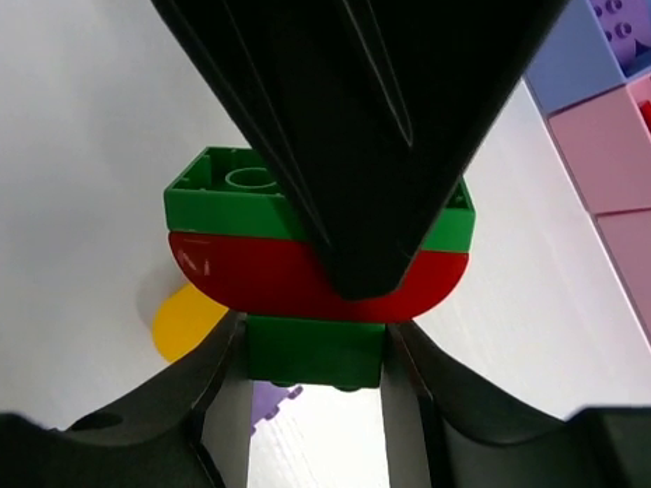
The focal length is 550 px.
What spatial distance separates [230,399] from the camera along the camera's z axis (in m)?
0.100

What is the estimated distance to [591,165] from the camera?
0.344 metres

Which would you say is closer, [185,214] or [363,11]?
[363,11]

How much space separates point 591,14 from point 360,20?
271 mm

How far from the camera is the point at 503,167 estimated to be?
354mm

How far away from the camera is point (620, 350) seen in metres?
0.371

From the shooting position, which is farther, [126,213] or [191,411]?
[126,213]

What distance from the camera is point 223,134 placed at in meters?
0.310

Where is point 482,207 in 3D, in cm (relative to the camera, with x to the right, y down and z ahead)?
(10.0, -2.3, 34.9)

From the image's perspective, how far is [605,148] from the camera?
1.074ft

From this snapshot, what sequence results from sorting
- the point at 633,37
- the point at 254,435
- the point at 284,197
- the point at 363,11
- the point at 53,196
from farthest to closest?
the point at 633,37, the point at 254,435, the point at 53,196, the point at 284,197, the point at 363,11

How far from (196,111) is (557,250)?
245 mm

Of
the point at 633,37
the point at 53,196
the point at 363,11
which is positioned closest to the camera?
the point at 363,11

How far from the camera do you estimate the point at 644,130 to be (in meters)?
0.296

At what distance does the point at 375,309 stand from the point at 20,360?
9.27 inches

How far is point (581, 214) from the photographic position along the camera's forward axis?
1.207 feet

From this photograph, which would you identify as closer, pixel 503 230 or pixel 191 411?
pixel 191 411

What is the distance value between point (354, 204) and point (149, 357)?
0.232 metres

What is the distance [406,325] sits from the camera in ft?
0.416

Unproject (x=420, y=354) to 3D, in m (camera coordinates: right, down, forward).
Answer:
(0.018, 0.021, 0.106)

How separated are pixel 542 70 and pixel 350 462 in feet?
0.877

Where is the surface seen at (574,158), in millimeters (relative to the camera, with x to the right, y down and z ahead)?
(162, -56, 355)

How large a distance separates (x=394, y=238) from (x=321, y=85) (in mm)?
32
